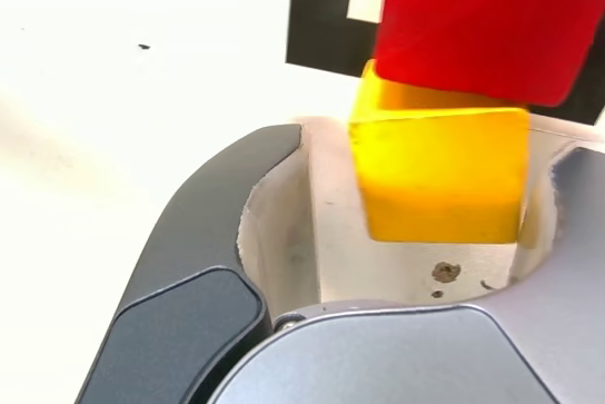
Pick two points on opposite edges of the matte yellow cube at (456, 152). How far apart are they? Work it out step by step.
Physical size ~ 4.0 cm
Edges: (352, 150), (526, 155)
Size in pixels = sqrt((526 - 352)**2 + (155 - 150)**2) = 174 px
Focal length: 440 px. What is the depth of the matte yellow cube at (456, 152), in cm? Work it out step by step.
Depth = focal length * physical size / size in pixels = 440 * 4.0 / 174 = 10.1 cm
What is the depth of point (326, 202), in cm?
17.5
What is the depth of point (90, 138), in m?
0.187
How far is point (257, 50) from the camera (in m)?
0.145
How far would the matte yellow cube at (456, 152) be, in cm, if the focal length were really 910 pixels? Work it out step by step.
Depth = focal length * physical size / size in pixels = 910 * 4.0 / 174 = 20.9 cm
